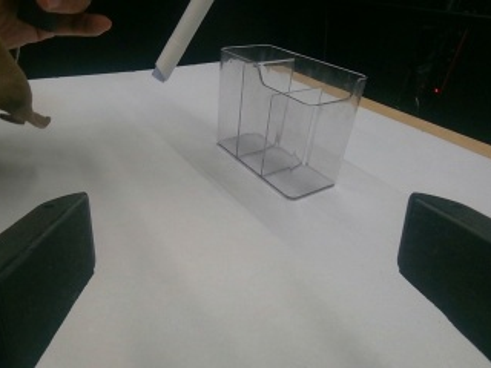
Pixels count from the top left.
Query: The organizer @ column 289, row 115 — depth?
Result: 25.6 cm.
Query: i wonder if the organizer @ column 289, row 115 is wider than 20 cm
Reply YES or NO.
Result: NO.
